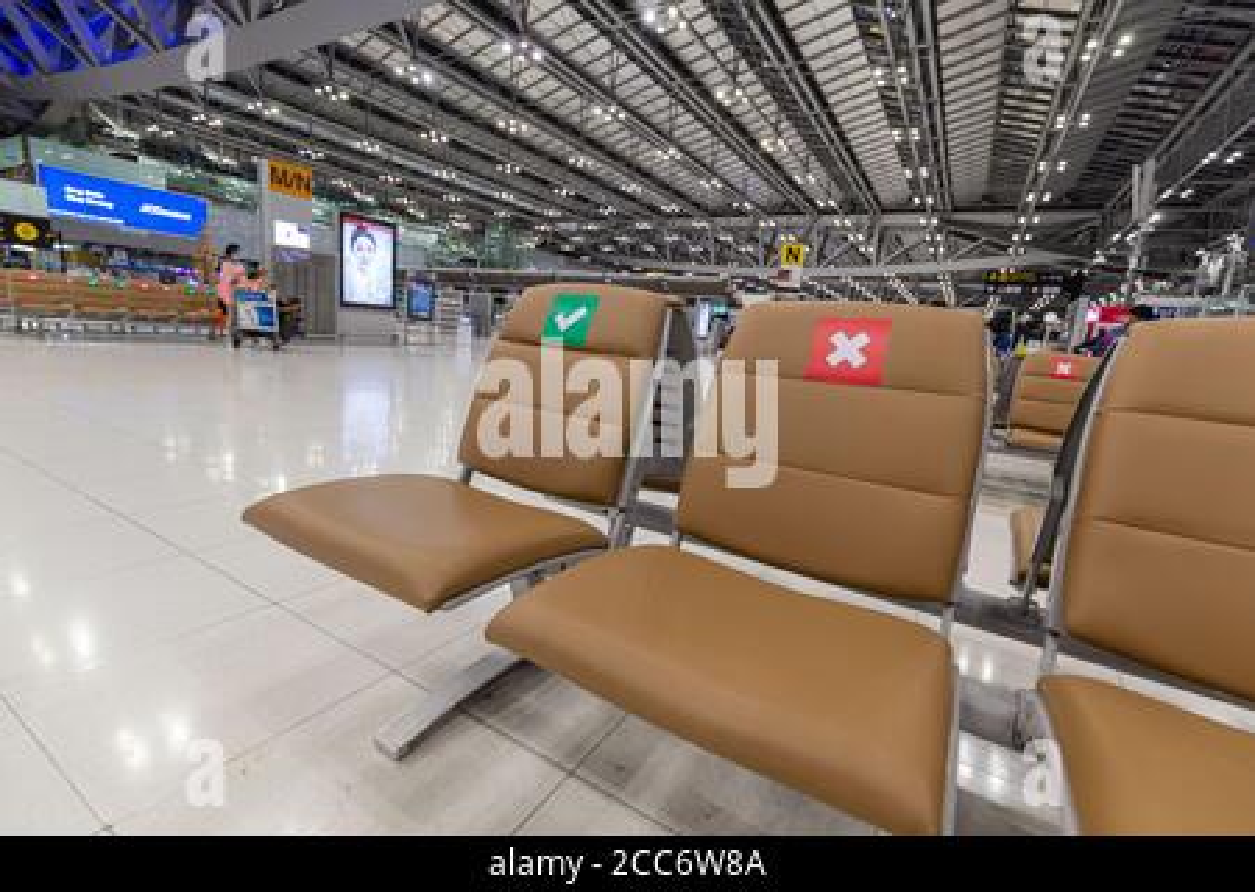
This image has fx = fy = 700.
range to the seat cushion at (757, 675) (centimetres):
76.7
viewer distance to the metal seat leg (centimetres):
111.0
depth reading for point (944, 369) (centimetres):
102.9
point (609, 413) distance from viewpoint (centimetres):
125.8
